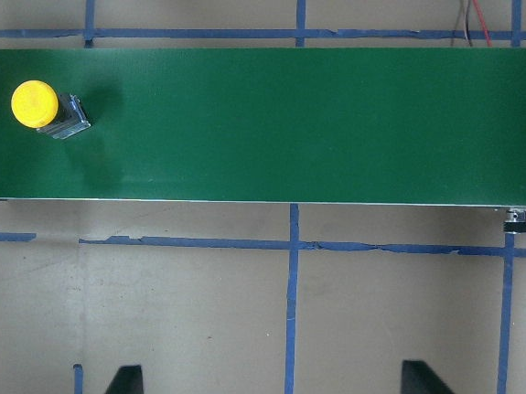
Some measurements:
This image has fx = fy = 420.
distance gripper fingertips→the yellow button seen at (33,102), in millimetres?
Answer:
311 mm.
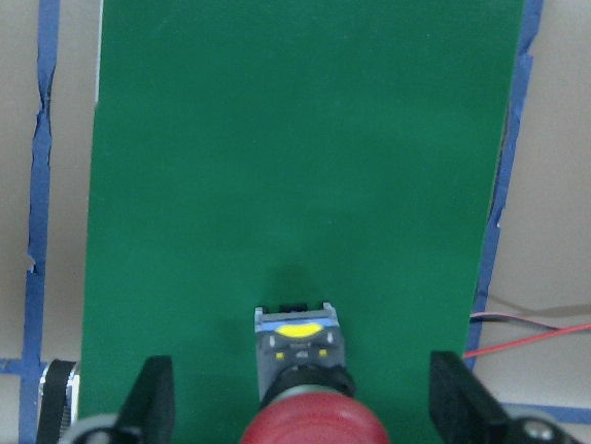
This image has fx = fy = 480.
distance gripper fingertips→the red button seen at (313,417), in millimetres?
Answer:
24 mm.
